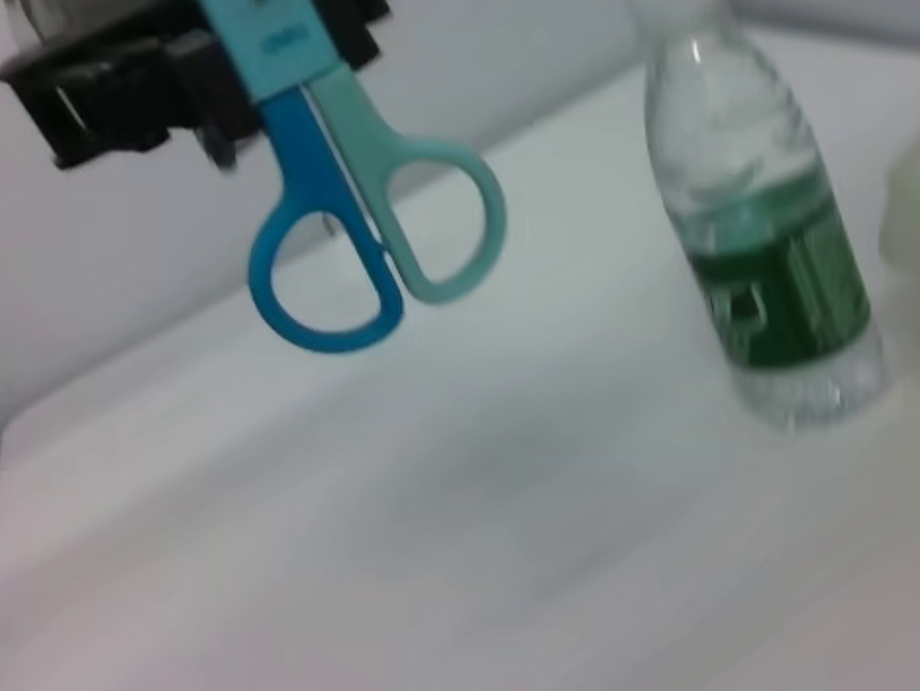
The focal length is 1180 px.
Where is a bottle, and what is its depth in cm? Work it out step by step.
Location: (760, 230)
Endpoints: (669, 221), (823, 162)
Size in pixels = √((823 − 669)² + (221 − 162)²) = 165 px
Real size ≈ 5.8 cm
Distance from the camera = focal length × real size / size in pixels = 1180 × 5.8 / 165 = 41.5 cm
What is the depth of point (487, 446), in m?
0.53
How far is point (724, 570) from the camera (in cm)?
40.4
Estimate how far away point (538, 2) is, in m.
0.91
